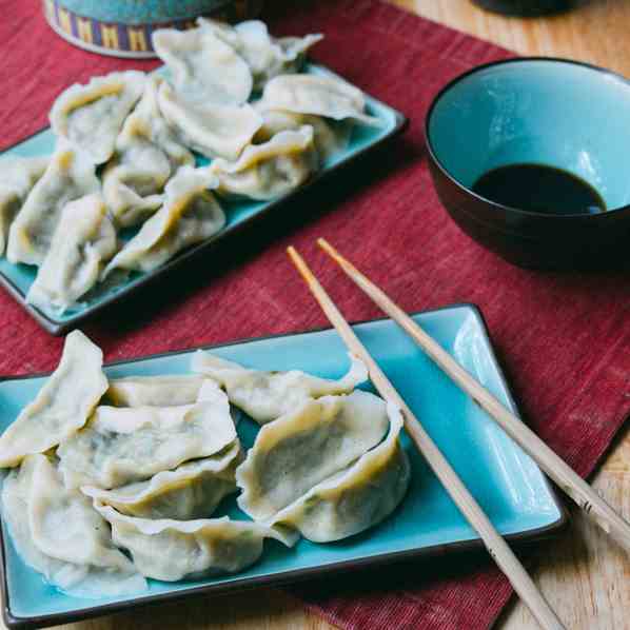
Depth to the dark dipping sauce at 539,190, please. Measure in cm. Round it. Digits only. 79
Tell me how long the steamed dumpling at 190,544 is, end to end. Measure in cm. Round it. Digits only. 7
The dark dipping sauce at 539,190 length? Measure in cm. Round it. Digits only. 6
